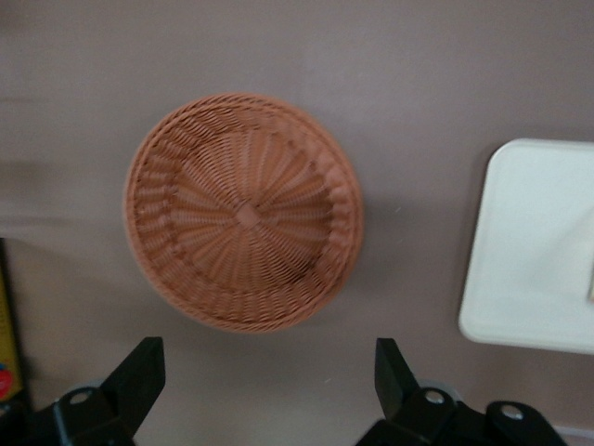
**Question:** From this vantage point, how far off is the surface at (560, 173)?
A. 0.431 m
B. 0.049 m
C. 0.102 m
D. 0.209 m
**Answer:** A

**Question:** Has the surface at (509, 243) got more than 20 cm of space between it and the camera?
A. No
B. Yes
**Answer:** B

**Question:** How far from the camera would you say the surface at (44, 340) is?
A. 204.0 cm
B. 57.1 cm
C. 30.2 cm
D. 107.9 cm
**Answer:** B

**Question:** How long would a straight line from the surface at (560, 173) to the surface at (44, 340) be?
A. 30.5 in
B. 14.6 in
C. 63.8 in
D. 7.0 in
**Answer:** A

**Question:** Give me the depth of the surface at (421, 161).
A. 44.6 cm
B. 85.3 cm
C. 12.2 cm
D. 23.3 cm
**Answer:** A

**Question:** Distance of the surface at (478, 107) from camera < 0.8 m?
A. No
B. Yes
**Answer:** B

